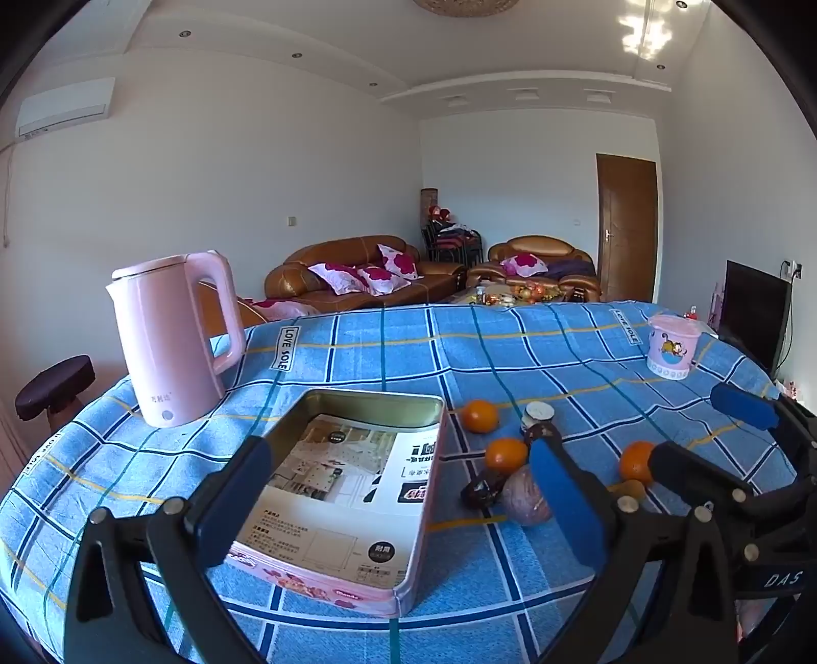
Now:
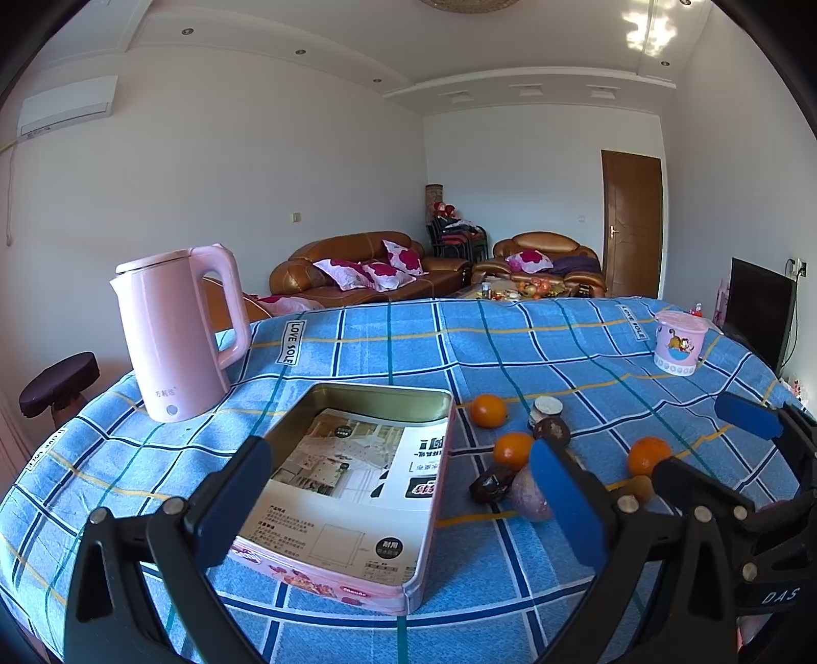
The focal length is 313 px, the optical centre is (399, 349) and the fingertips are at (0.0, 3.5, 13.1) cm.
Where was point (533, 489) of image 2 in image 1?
[523, 494]
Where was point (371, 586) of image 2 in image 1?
[364, 589]
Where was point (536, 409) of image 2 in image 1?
[528, 415]
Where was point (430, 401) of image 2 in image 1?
[422, 407]
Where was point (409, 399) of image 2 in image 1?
[402, 405]
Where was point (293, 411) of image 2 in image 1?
[287, 416]
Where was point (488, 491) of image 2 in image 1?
[479, 496]
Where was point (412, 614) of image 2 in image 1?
[404, 616]
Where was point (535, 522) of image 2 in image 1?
[526, 526]
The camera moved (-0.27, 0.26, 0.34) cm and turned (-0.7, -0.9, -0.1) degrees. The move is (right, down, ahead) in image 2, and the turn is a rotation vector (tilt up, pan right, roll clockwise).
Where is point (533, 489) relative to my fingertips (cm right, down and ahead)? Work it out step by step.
Same point in image 1: (523, 494)
Lens distortion: too large to triangulate
Depth by eye ≈ 18.2 cm
Right of the camera ≈ 9.1 cm
Down from the camera ≈ 9.5 cm
Offset = (right, down, depth) − fingertips = (9.1, 9.5, 18.2) − (0.0, 3.5, 13.1) = (9.1, 6.0, 5.1) cm
Between the fingers? no
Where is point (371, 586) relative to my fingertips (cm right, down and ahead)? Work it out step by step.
Same point in image 1: (364, 589)
Lens distortion: too large to triangulate
Depth by eye ≈ 12.5 cm
Right of the camera ≈ -1.4 cm
Down from the camera ≈ 12.0 cm
Offset = (right, down, depth) − fingertips = (-1.4, 12.0, 12.5) − (0.0, 3.5, 13.1) = (-1.4, 8.5, -0.6) cm
Between the fingers? no
